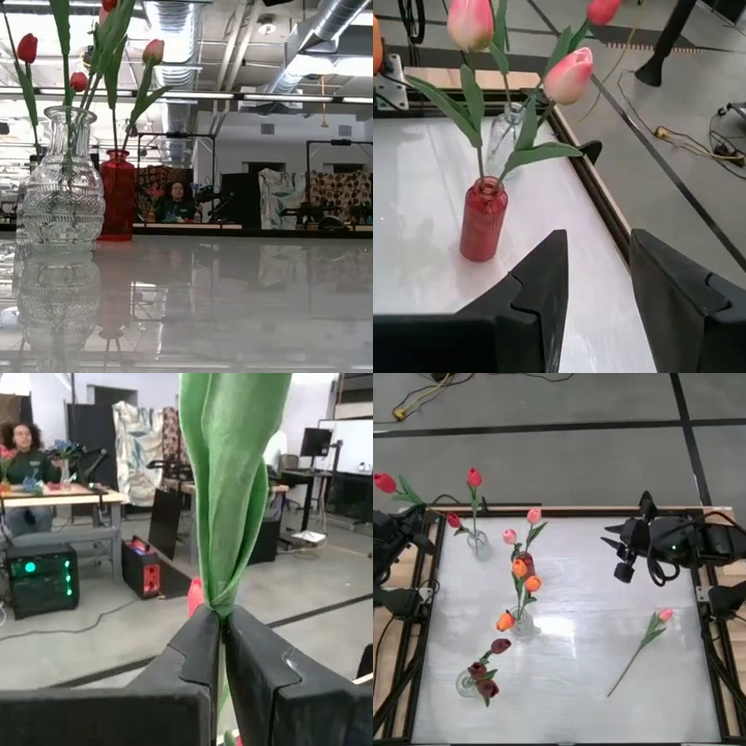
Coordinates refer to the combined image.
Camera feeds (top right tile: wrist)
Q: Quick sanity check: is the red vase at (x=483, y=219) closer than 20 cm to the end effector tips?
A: no
